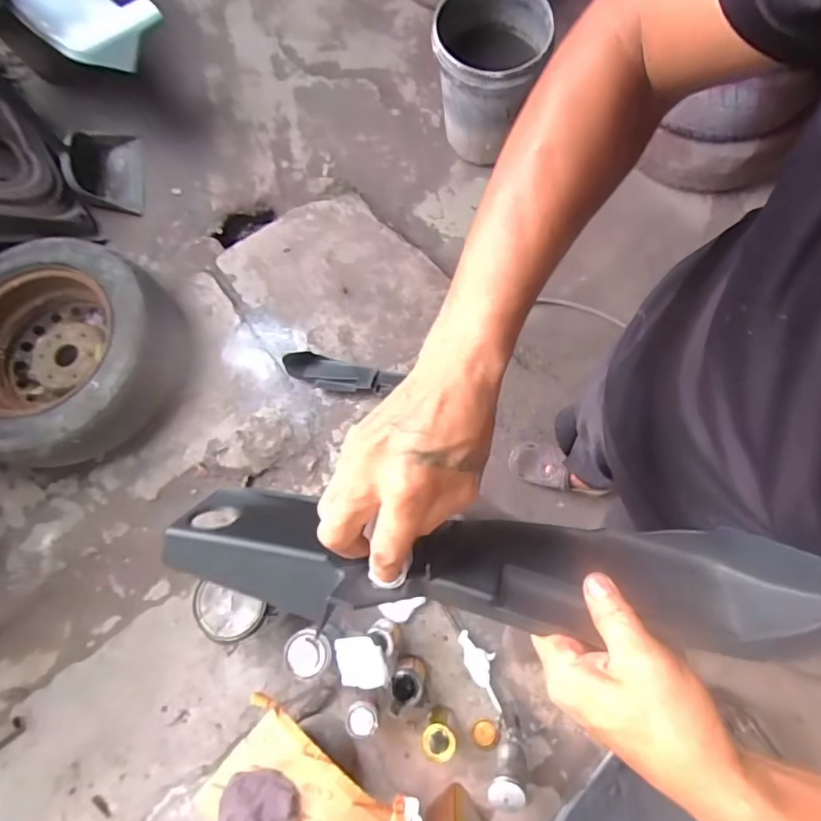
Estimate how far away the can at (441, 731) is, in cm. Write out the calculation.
Edges: (439, 706), (439, 763)
Physical span ≈ 12.7 cm
Span in the image = 763 − 706 = 57 px
Focal length ≈ 510 px
Distance from the camera = focal length × physical span ÷ span in the image = 510 × 12.7 ÷ 57 = 113.6 cm
